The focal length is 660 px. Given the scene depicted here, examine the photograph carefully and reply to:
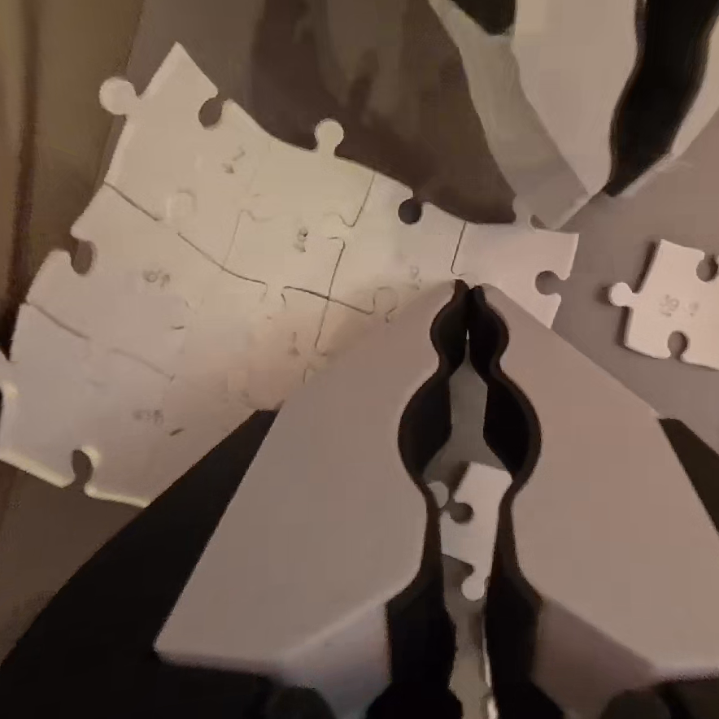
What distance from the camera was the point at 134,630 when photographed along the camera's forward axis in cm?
7.1

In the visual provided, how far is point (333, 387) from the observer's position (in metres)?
0.102

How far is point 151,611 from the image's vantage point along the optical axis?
0.238 ft

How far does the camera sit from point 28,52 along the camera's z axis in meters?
0.217

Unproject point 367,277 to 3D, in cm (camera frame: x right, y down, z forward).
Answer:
(0.3, -1.9, 15.2)

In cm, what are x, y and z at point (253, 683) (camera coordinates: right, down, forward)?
(-0.9, 3.1, 6.5)

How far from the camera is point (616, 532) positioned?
0.240 ft

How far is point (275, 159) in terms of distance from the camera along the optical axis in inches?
5.81

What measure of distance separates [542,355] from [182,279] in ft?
0.262

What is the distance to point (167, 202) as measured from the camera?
0.145 meters

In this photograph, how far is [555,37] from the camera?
90 mm

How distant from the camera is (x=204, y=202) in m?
0.147

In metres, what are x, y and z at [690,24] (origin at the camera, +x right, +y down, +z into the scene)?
(0.056, -0.057, 0.103)
